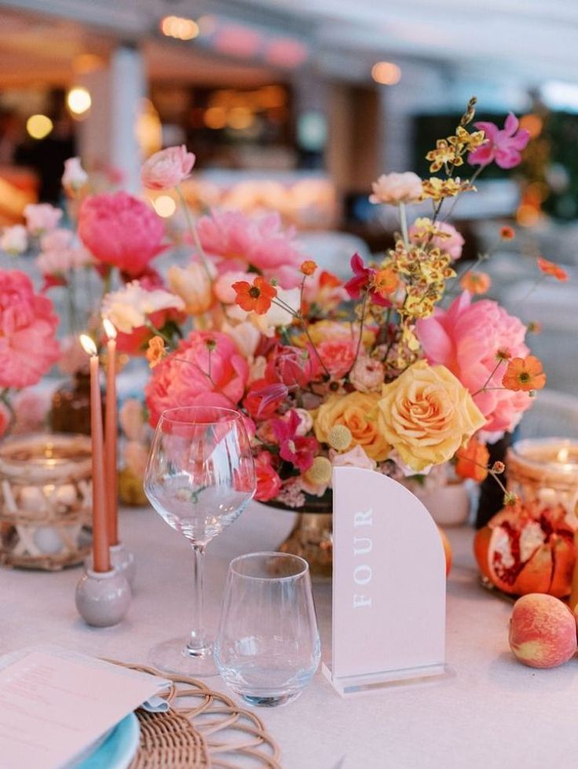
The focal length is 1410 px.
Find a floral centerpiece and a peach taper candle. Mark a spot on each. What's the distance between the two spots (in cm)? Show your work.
Floral centerpiece: at (345, 335), depth ≈ 137.9 cm
Peach taper candle: at (96, 461), depth ≈ 129.8 cm
Difference across the image ≈ 26.1 cm
Depth difference = 137.9 - 129.8 = 8.1 cm
Straight-line distance = √(difference across the image² + depth difference²) = √(26.1² + 8.1²) = 27.3 cm
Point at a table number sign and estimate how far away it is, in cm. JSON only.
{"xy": [383, 584], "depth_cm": 121.3}
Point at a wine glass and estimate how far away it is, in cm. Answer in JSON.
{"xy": [199, 503], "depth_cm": 122.1}
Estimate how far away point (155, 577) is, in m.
1.44
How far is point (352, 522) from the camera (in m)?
1.20
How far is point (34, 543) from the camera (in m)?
1.45
